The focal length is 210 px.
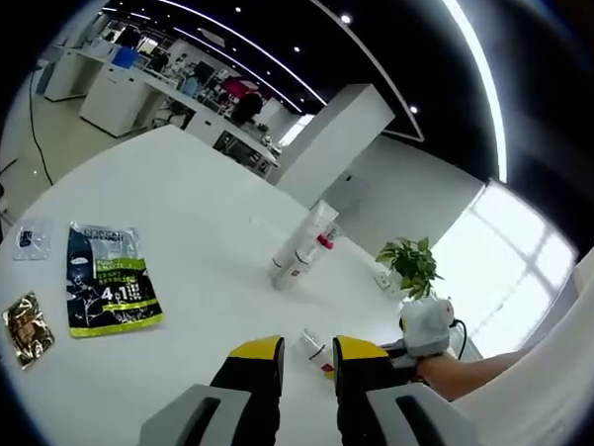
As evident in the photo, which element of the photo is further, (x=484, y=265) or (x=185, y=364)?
(x=484, y=265)

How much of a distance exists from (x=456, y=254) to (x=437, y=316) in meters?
2.485

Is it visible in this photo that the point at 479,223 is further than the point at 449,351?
Yes

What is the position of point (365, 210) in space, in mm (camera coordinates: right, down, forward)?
(1074, -214, 3188)

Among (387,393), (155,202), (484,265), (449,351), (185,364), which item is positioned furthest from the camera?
(484,265)

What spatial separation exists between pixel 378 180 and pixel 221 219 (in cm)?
324.0

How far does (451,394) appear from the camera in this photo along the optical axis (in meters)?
0.147

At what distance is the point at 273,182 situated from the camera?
113.10 inches

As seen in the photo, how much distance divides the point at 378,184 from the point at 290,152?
150.2 centimetres

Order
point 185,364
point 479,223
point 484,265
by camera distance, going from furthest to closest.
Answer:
point 479,223
point 484,265
point 185,364

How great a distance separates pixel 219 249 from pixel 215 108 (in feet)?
12.361

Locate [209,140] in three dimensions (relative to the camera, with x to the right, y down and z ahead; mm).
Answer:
(-940, -892, 1981)

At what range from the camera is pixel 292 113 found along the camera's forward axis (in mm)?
5376

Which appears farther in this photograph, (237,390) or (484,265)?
(484,265)

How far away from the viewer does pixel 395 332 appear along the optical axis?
2.098 ft

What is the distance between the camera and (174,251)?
0.283 metres

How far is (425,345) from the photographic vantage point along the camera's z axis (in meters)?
0.195

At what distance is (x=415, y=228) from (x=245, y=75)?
18.607 feet

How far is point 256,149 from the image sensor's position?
7.707 ft

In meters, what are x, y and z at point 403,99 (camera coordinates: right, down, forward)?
(1.449, -1.774, 2.276)

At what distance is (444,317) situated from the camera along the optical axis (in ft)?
0.636

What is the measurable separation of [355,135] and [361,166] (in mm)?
1023

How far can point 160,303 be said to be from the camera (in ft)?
0.651
